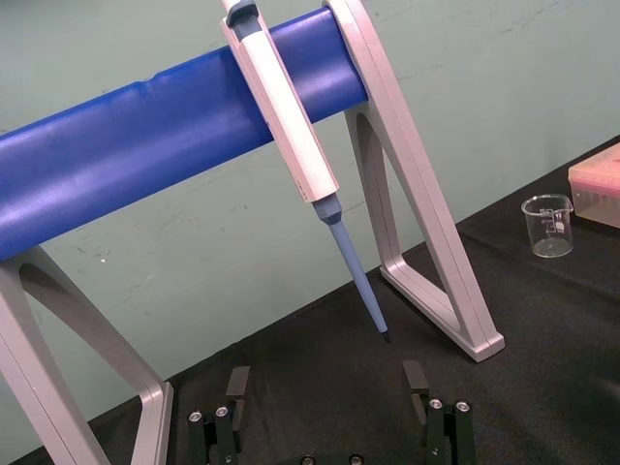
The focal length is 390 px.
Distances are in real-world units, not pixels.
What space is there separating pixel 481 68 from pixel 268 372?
0.676 meters

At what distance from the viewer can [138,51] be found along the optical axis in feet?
1.853

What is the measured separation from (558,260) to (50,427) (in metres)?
0.400

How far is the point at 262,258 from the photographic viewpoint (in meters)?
0.695

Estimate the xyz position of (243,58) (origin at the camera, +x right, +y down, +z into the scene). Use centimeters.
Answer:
(-4.1, -10.3, 22.6)

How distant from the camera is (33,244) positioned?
0.249m

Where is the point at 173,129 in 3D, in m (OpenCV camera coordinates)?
(-0.091, -0.068, 0.251)

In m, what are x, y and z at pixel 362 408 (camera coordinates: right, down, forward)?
(0.036, 0.127, 0.277)

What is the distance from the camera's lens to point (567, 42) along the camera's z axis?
757mm

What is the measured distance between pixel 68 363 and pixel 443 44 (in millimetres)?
864

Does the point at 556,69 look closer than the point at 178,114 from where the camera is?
No

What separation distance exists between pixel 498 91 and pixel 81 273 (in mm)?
825

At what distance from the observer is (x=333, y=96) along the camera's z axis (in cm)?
25.9

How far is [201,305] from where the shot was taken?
0.688 meters

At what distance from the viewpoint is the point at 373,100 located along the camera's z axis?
0.847 ft

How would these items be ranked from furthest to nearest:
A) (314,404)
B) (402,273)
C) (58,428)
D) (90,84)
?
1. (90,84)
2. (402,273)
3. (314,404)
4. (58,428)

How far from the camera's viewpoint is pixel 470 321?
10.34 inches

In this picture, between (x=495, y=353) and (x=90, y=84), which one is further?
(x=90, y=84)

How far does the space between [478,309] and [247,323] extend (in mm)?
525

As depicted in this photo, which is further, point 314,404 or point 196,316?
point 196,316

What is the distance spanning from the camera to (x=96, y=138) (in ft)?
0.804

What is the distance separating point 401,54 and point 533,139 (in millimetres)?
356

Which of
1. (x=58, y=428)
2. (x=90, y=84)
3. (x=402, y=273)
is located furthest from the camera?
(x=90, y=84)
